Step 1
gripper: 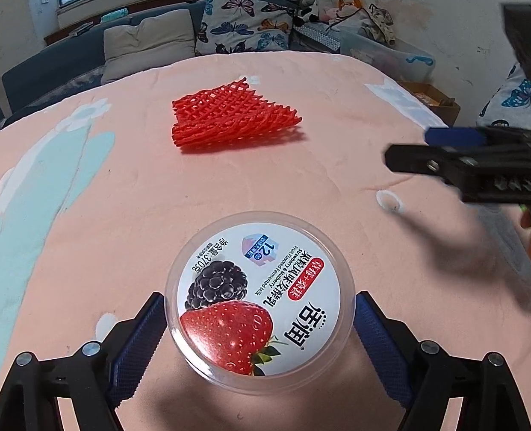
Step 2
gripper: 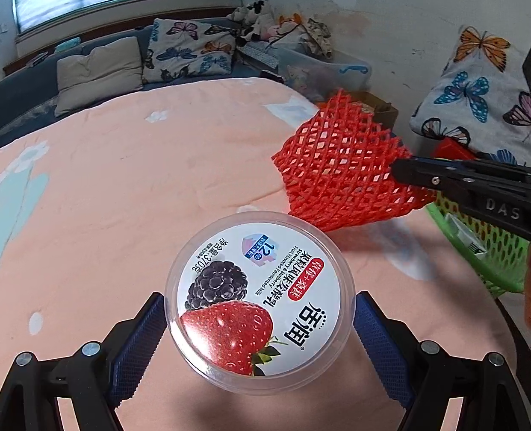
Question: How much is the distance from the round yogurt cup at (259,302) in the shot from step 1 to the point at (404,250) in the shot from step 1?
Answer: 126mm.

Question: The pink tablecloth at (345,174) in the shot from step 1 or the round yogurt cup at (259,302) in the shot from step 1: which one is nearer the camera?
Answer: The round yogurt cup.

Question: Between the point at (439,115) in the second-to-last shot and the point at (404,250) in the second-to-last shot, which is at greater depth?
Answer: The point at (439,115) in the second-to-last shot.

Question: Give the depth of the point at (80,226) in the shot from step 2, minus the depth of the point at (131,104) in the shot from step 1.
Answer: -92mm.

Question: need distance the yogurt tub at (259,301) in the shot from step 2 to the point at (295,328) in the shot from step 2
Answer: 20mm.

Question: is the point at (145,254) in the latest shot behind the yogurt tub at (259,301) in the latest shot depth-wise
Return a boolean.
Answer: True

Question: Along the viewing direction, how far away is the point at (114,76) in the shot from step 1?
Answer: 1199mm.

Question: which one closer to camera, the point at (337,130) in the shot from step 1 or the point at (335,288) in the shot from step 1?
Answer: The point at (335,288) in the shot from step 1.

